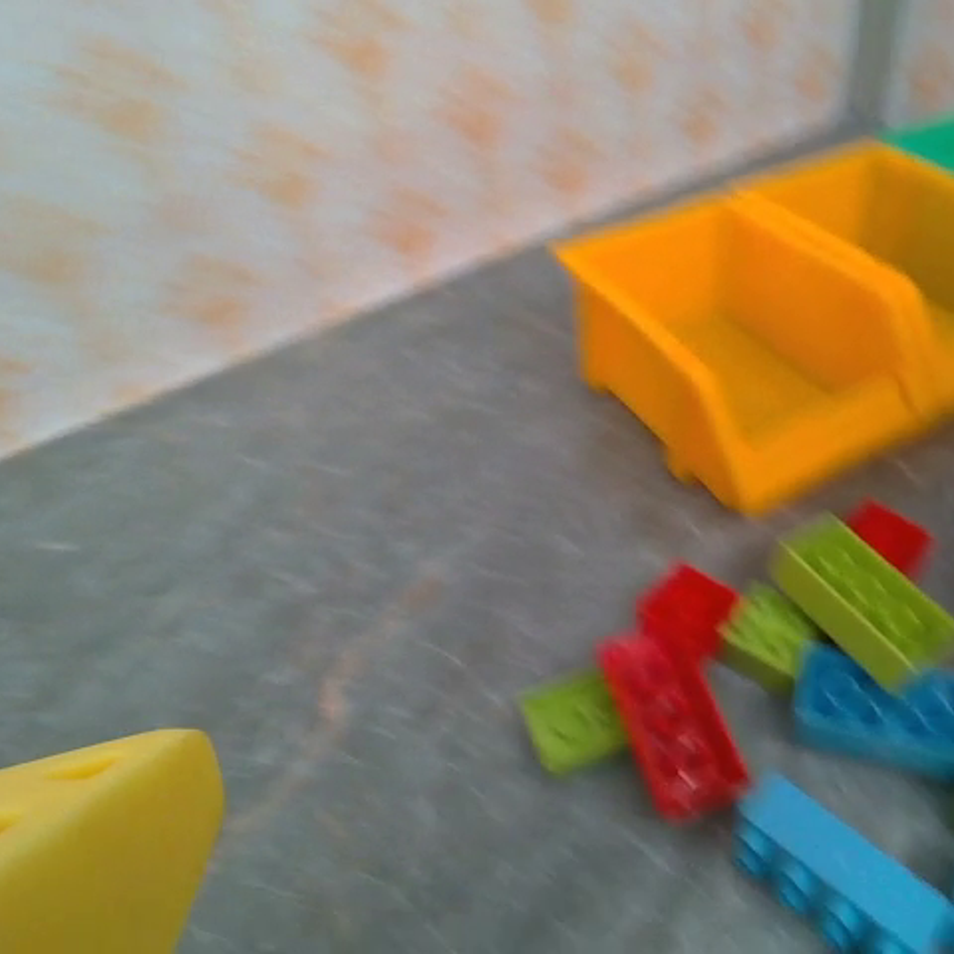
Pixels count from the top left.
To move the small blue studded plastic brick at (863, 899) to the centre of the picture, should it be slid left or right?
left
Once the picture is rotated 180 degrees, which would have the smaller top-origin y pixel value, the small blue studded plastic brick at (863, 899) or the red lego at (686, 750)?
the small blue studded plastic brick
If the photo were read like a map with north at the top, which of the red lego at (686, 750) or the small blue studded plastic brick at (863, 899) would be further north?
the red lego
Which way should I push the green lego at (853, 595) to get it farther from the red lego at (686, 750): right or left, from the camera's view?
right
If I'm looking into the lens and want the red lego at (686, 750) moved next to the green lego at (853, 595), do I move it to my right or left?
left
